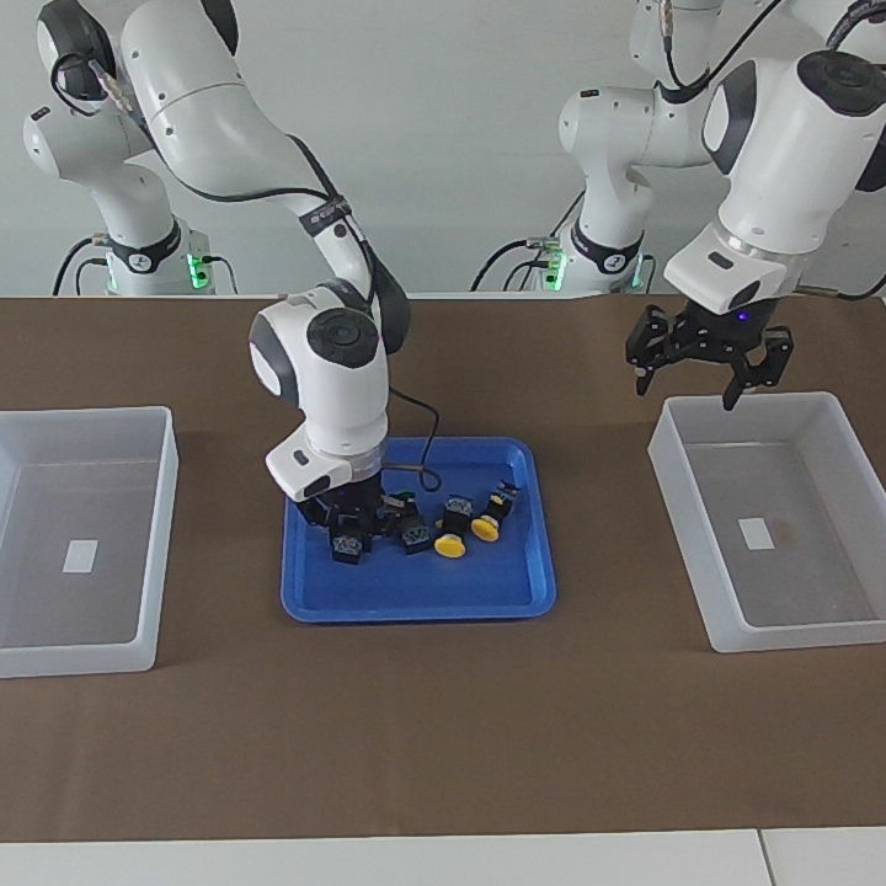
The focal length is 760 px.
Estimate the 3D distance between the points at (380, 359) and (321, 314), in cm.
7.1
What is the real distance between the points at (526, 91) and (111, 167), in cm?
93.7
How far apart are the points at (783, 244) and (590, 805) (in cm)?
58.6
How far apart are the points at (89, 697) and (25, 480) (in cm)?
32.5
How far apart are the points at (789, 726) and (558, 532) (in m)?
0.337
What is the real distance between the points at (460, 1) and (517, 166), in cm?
40.1
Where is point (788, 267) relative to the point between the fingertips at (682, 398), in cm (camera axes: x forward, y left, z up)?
-18.3, -1.6, 9.7
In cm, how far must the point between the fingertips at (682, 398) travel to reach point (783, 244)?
22.7
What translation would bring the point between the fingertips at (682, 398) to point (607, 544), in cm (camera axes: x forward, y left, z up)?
17.6, 2.9, -18.1
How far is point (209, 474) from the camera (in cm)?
103.8
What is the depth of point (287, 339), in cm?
74.9
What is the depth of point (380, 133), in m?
1.699
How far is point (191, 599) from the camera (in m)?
0.929
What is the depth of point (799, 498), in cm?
105.7
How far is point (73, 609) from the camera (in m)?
0.916
